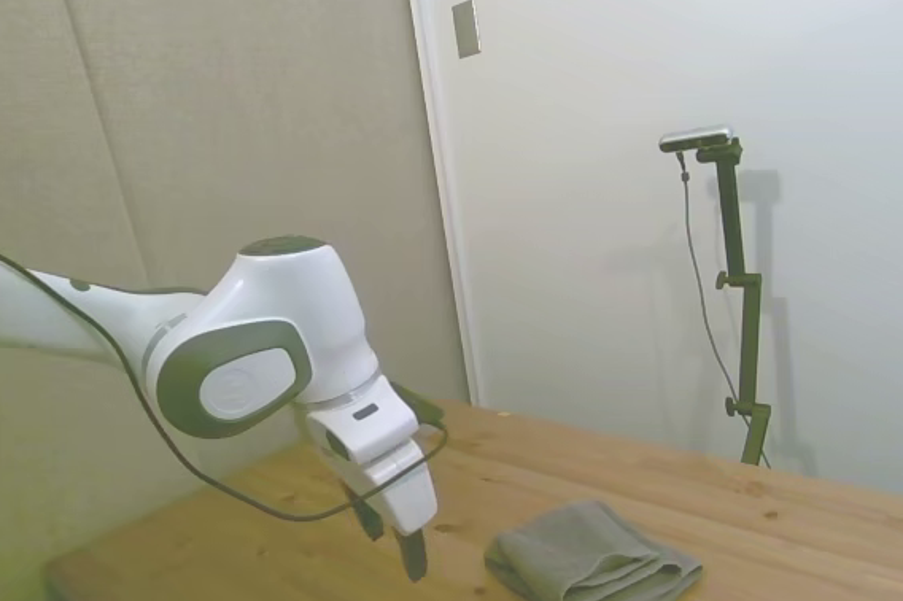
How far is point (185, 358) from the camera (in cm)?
43.7
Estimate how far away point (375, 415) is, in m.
0.520
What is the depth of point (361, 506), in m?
0.658
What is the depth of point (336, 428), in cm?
51.3
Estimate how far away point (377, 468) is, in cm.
50.7
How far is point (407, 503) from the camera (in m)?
0.519
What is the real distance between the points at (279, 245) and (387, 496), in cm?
22.0
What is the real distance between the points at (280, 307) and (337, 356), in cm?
6.4
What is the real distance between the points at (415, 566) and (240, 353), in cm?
28.7
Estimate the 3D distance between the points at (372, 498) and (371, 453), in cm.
8.2
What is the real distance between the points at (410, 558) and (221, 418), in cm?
24.3
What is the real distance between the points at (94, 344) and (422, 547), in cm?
33.6
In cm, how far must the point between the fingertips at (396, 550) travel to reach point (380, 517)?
4.4
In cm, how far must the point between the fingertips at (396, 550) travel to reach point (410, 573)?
5.2
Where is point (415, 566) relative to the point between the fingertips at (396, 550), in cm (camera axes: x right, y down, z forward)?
2.6, -0.1, -4.5
